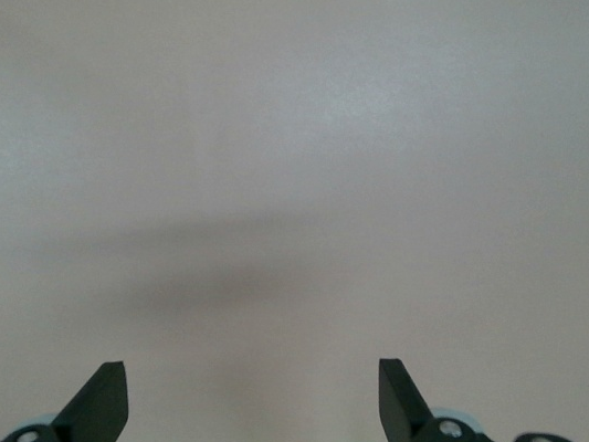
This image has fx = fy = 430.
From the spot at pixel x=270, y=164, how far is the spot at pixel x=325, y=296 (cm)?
About 22.1 centimetres.
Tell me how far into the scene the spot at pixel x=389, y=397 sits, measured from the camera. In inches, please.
About 5.5 inches.
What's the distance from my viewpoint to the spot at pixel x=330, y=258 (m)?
About 0.658 metres.
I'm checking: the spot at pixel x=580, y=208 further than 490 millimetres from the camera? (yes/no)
Yes.
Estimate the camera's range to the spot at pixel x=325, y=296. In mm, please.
About 668 millimetres.
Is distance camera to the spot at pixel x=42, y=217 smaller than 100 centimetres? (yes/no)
Yes.
